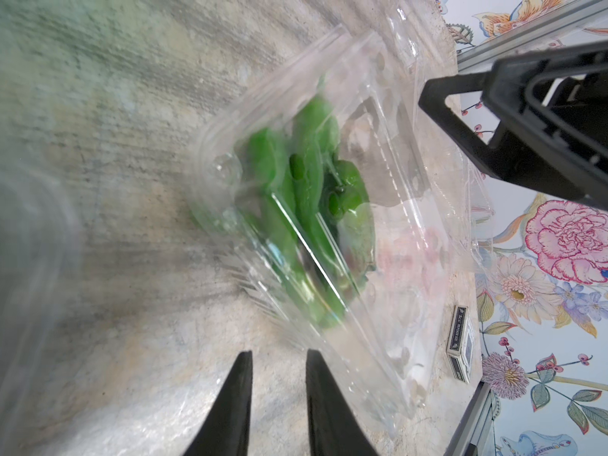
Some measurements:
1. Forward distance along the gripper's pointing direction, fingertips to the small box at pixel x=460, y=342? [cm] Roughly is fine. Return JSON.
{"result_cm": 21}
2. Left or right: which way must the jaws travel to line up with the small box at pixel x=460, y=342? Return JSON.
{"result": "right"}
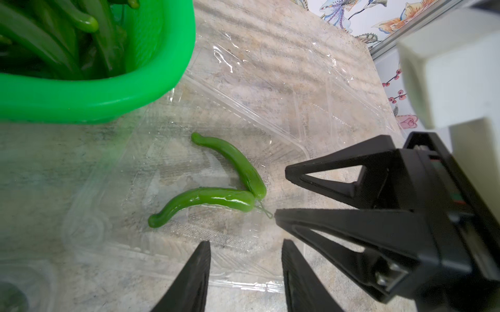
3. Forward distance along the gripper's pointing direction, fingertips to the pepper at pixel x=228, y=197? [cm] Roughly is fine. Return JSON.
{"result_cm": 6}
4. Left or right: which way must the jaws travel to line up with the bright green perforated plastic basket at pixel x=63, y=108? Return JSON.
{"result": "left"}
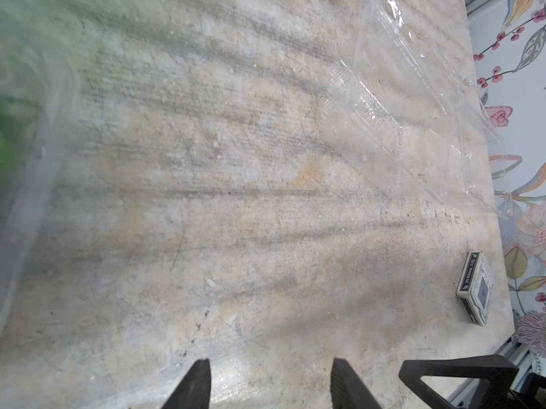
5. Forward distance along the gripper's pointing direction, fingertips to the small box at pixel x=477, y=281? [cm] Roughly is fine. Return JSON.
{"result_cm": 26}
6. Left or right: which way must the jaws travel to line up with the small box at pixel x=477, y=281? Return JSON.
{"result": "right"}
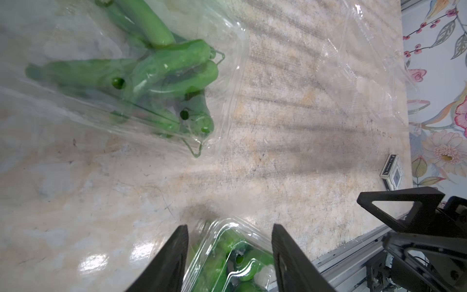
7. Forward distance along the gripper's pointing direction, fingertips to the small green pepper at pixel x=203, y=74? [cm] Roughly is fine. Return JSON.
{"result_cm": 11}
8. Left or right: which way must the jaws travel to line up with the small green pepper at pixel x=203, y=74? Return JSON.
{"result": "left"}
